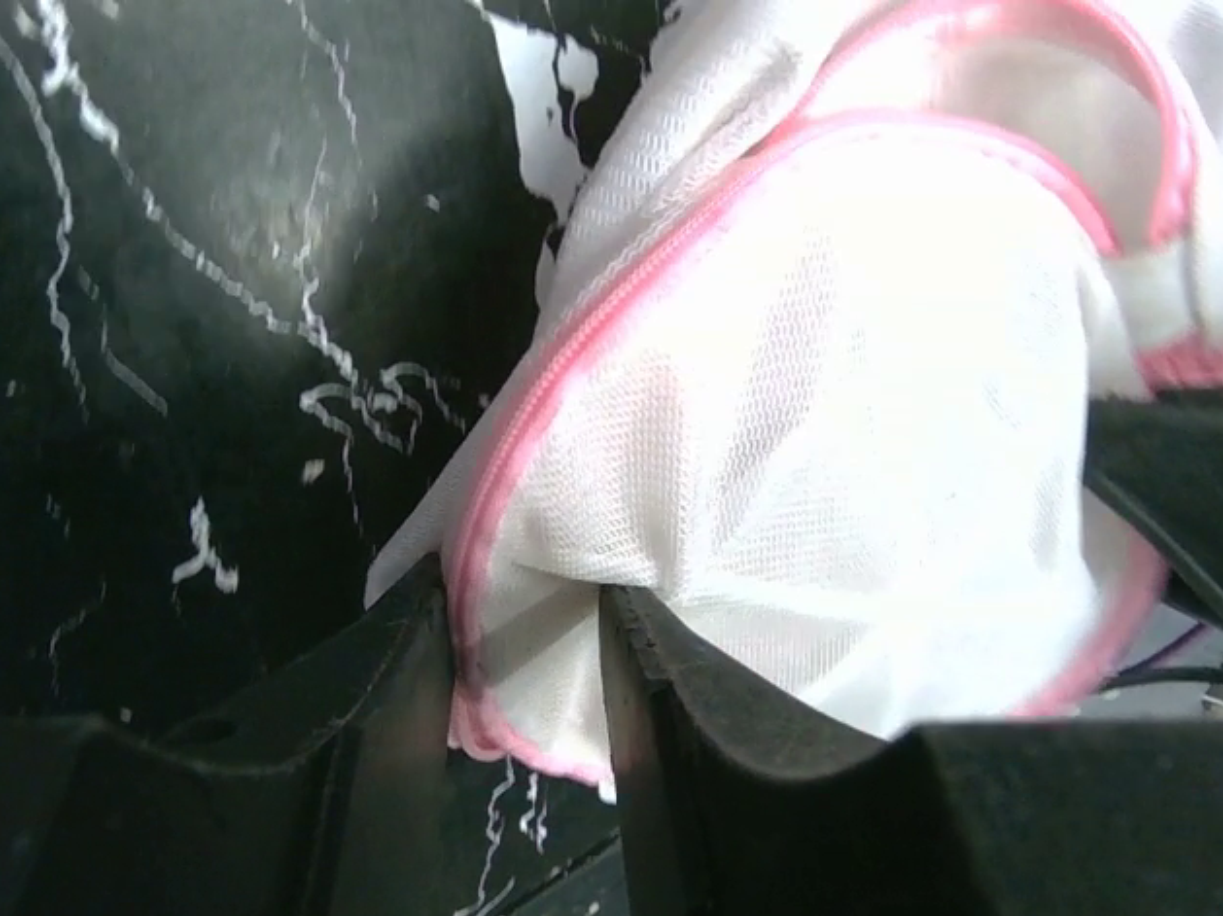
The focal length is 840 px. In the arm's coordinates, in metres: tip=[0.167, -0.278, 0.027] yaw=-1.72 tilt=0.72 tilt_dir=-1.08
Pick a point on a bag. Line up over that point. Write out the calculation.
Bag: at (907, 247)
Spot straight below the gripper: (525, 575)
Error right in the picture ~ 0.056 m
Error up in the picture ~ 0.055 m
Picture right, in the arm's axes = (cos(yaw), sin(yaw)) = (cos(-1.72), sin(-1.72)) = (-0.149, -0.989)
Picture up, in the arm's axes = (-sin(yaw), cos(yaw)) = (0.989, -0.149)
Move = error right * picture right + error up * picture up = 0.056 * (-0.149, -0.989) + 0.055 * (0.989, -0.149) = (0.046, -0.064) m
New position = tip + move = (0.167, -0.278) + (0.046, -0.064) = (0.213, -0.342) m
Distance to move = sqrt(0.046**2 + (-0.064)**2) = 0.079 m
Lined up before the move (within 0.02 m)? 0.079 >= 0.02, so no
